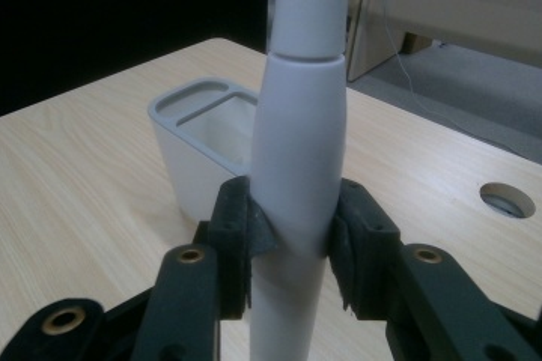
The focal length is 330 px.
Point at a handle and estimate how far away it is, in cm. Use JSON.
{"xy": [298, 151], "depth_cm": 7.8}
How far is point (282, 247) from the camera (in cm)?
9.2
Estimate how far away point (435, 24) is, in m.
1.365
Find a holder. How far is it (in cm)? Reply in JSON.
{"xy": [190, 151], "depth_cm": 22.5}
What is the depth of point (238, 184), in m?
0.098
